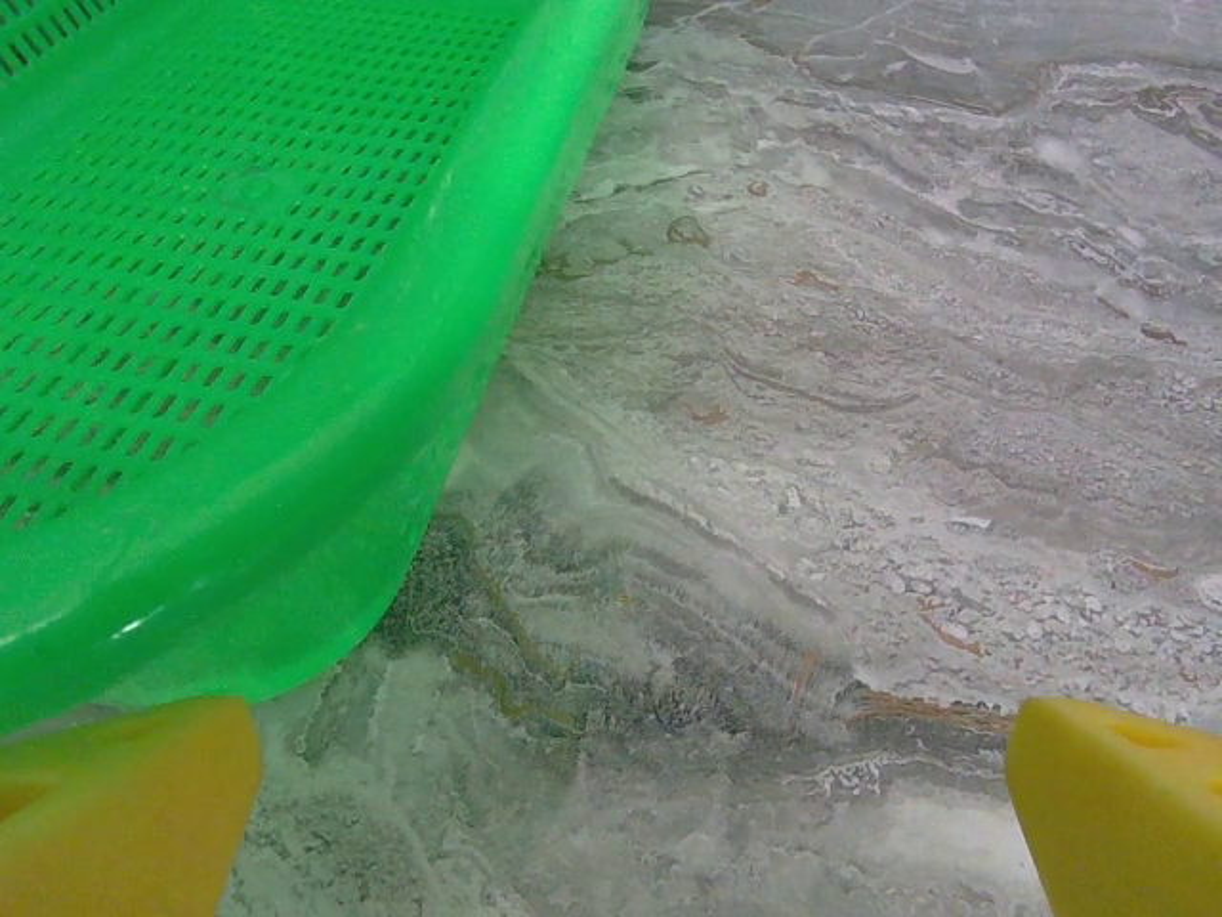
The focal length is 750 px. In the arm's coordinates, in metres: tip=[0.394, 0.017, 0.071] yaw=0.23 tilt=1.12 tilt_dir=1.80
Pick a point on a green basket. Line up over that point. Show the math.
Green basket: at (281, 209)
Going straight down, the gripper lands at: (629, 838)
Gap right in the picture ≈ -0.109 m
Gap up in the picture ≈ 0.175 m
Picture right, in the arm's axes = (cos(yaw), sin(yaw)) = (cos(0.23), sin(0.23)) = (0.974, 0.228)
Picture up, in the arm's axes = (-sin(yaw), cos(yaw)) = (-0.228, 0.974)
Move = gap right × picture right + gap up × picture up = -0.109 × (0.974, 0.228) + 0.175 × (-0.228, 0.974) = (-0.146, 0.146) m
Goal = tip + move = (0.394, 0.017) + (-0.146, 0.146) = (0.248, 0.163) m
Length of the move = √((-0.146)² + 0.146²) = 0.206 m
Lined up before the move (within 0.02 m)? 0.206 ≥ 0.02, so no
